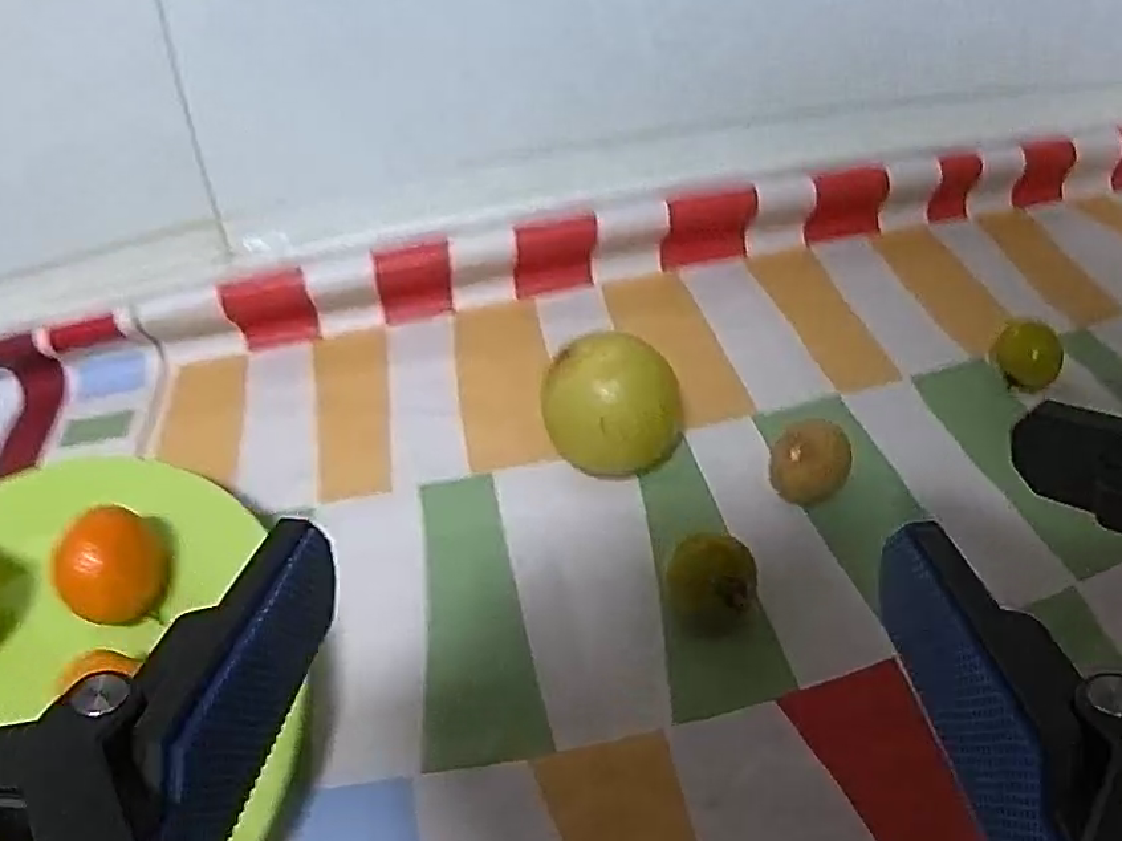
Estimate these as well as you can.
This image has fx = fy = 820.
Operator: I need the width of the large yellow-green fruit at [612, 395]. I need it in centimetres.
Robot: 5 cm.
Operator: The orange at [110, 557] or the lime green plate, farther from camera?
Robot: The lime green plate.
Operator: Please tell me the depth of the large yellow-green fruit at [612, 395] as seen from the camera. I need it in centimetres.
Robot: 27 cm.
